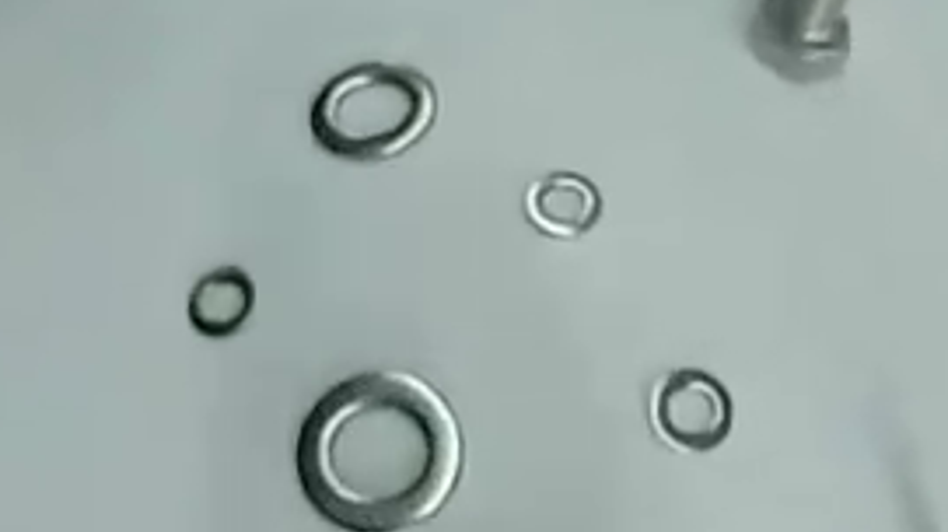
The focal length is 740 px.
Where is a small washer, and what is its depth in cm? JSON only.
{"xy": [372, 75], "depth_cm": 20.6}
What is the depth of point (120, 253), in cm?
18.6
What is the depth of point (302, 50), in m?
0.214
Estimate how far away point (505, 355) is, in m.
0.163
